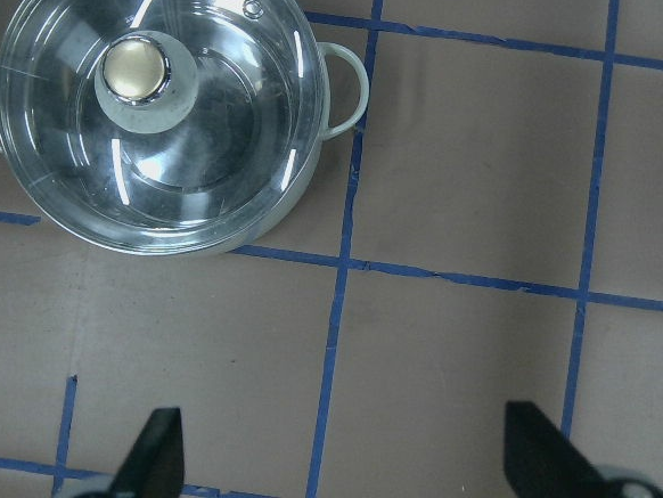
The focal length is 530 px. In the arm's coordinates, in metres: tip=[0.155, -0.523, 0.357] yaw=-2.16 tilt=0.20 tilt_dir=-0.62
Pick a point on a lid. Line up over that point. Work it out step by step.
Lid: pixel (219, 122)
Spot straight below the gripper: (313, 317)
Offset right in the picture ≈ -0.082 m
Offset up in the picture ≈ 0.181 m
Picture right, in the arm's axes = (cos(yaw), sin(yaw)) = (cos(-2.16), sin(-2.16)) = (-0.556, -0.831)
Picture up, in the arm's axes = (-sin(yaw), cos(yaw)) = (0.831, -0.556)
Move = offset right × picture right + offset up × picture up = -0.082 × (-0.556, -0.831) + 0.181 × (0.831, -0.556) = (0.196, -0.032) m
New position = tip + move = (0.155, -0.523) + (0.196, -0.032) = (0.351, -0.555) m
Distance to move = √(0.196² + (-0.032)²) = 0.199 m
Already lined up (within 0.02 m)? 0.199 ≥ 0.02, so no
